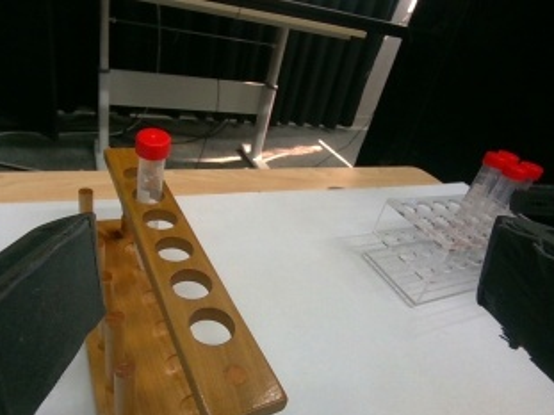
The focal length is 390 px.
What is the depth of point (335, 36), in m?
1.333
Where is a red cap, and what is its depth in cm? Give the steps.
Pixel: (152, 138)
Opposite edges: (136, 144), (170, 144)
Size in pixels = 170 − 136 = 34 px
Actual size ≈ 2.0 cm
Distance = focal length × actual size ÷ size in pixels = 390 × 2.0 ÷ 34 = 22.9 cm
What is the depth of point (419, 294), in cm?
37.7
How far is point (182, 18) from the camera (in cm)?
184.6
